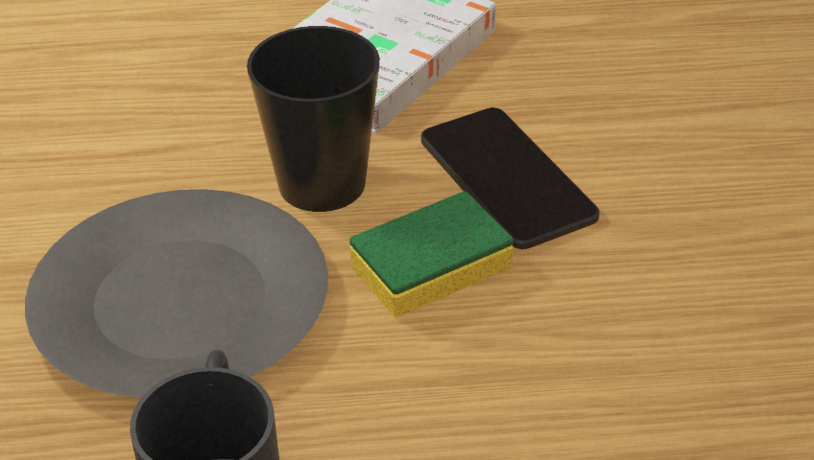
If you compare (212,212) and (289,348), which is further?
(212,212)

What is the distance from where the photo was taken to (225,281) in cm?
94.2

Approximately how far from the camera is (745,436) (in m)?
0.839

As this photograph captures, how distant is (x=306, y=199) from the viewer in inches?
39.07

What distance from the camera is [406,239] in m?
0.936

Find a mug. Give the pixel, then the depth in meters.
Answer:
(205, 417), 0.801 meters

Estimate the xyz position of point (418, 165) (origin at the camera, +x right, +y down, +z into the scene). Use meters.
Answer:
(0.008, -0.048, 1.039)

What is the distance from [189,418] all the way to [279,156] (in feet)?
0.783

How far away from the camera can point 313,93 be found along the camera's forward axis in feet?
3.325

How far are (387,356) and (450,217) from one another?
11.6cm

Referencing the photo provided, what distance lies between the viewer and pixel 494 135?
105.1cm

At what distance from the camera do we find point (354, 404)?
862 mm

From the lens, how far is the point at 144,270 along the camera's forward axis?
95.1 centimetres

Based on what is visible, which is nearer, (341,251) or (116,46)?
(341,251)

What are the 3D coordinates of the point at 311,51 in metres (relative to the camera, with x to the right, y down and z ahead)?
(-0.068, -0.128, 0.995)

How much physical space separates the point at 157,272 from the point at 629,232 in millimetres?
328

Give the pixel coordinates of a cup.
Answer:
(321, 128)

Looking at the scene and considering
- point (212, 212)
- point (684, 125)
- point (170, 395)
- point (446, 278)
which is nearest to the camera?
point (170, 395)

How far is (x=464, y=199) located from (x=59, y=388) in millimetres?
298
